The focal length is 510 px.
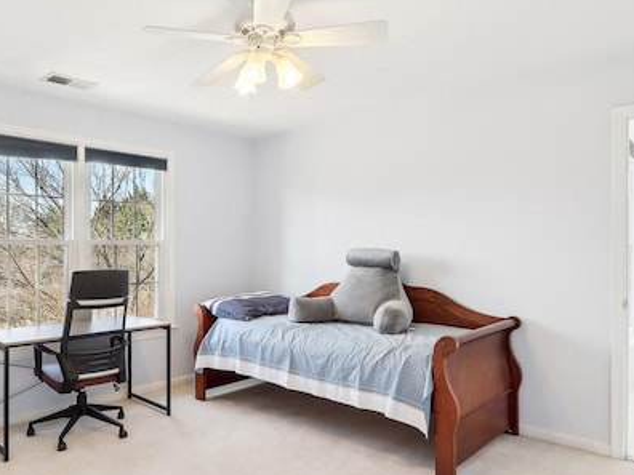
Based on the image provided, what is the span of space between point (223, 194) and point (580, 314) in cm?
309

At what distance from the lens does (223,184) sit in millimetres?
4952

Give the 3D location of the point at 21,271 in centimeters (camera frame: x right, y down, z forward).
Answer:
(-217, 25, 352)

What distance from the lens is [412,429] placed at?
3.65 metres

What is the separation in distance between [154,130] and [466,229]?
2664 mm

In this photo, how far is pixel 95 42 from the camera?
272 centimetres

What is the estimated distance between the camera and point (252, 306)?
4176mm

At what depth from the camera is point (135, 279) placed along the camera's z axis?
14.1ft

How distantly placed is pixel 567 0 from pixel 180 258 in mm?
3337

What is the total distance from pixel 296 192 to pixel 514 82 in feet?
6.70

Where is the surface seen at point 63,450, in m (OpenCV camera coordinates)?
(-1.55, 1.31, 2.94)

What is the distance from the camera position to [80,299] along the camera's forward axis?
3030mm

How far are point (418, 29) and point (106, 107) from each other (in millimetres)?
2485

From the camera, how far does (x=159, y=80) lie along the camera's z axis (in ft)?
11.1

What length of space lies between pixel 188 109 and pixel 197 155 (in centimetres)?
68

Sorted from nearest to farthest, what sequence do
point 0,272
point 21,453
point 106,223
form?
point 21,453 < point 0,272 < point 106,223

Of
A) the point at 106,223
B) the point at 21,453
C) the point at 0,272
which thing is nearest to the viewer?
the point at 21,453

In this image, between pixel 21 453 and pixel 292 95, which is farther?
pixel 292 95

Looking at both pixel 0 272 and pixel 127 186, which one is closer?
pixel 0 272

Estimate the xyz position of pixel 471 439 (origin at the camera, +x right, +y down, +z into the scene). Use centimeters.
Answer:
(89, 119, 313)

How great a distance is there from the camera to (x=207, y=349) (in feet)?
13.4

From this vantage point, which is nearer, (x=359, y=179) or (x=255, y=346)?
(x=255, y=346)

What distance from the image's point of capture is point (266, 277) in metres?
5.14
